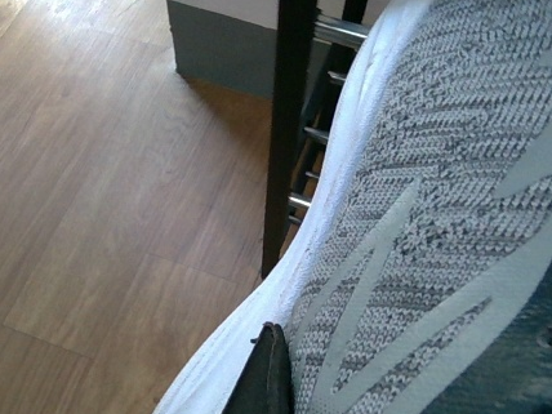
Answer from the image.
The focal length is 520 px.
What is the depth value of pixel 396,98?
0.113 metres.
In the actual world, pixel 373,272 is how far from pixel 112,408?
0.567 metres.
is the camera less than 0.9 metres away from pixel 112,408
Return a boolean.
True
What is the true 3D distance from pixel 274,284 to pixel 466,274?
0.057 metres.
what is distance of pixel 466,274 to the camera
0.072 metres.
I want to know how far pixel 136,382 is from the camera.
0.580 metres.
